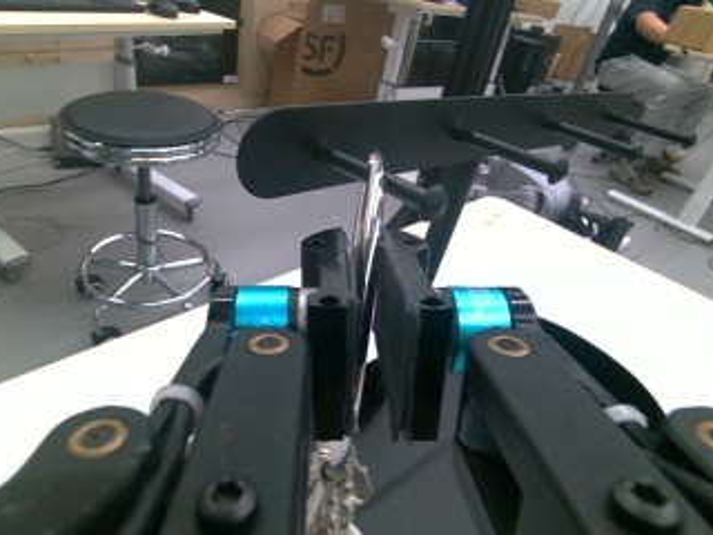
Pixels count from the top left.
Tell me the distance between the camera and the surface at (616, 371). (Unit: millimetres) 338 millimeters
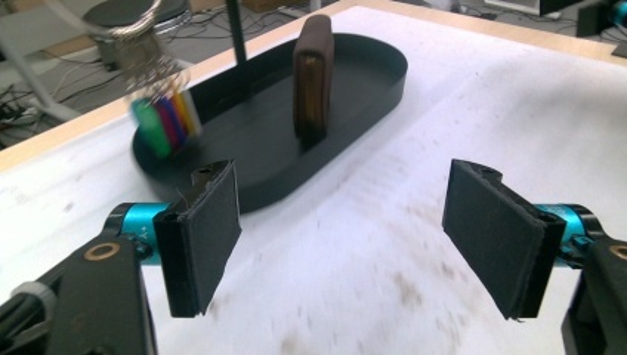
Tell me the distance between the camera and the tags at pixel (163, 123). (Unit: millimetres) 246 millimeters
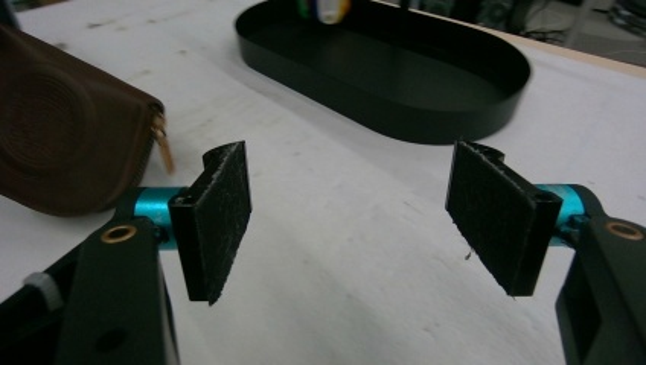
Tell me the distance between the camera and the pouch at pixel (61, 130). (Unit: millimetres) 176 millimeters
